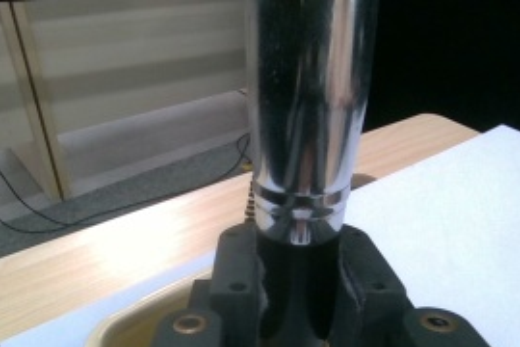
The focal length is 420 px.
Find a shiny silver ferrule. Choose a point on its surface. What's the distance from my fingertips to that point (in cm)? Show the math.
Where the fingertips would meet: at (286, 259), depth ~ 11.4 cm
Shiny silver ferrule: at (311, 37), depth ~ 6.3 cm
Ahead = object depth - fingertip depth = 6.3 - 11.4 = -5.1 cm
Right of the fingertips ~ -0.1 cm
Down from the fingertips ~ -3.7 cm
Total distance = sqrt(ahead**2 + right**2 + down**2) = sqrt((-5.1)**2 + (-0.1)**2 + (-3.7)**2) = 6.3 cm
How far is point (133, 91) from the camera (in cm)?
138.9
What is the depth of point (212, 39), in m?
1.476
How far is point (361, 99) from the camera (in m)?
0.070
